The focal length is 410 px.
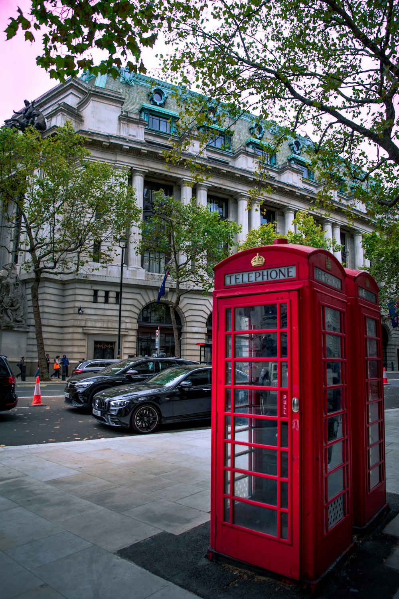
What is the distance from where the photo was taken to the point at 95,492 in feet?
17.8

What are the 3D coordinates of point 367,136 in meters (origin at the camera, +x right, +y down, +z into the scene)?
(3.83, -3.72, 9.44)

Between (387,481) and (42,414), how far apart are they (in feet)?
33.3

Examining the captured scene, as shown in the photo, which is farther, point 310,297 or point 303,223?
point 303,223

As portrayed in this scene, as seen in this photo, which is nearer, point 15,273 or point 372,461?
point 372,461

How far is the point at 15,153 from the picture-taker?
23.5m

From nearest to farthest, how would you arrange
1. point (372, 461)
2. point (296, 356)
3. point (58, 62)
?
point (296, 356) < point (372, 461) < point (58, 62)

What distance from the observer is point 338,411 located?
3.68 m

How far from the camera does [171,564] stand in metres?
3.56

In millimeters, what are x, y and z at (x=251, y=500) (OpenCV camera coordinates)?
(438, 1678, 3449)

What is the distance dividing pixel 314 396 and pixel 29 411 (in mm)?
12323

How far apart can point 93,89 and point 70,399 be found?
2982 cm

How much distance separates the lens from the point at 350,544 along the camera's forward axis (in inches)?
151

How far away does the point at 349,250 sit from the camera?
5288 centimetres

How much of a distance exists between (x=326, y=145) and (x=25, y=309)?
25.9 meters

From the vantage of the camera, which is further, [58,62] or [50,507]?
[58,62]

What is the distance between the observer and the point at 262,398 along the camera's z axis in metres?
3.60

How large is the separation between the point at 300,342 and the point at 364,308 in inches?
68.7

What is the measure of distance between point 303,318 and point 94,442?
6846 millimetres

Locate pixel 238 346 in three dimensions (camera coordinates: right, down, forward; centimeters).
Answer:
(34, 42, 367)

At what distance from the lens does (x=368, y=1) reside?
9531 millimetres

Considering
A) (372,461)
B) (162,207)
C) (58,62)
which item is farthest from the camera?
(162,207)

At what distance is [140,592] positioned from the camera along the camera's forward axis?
3.16 metres
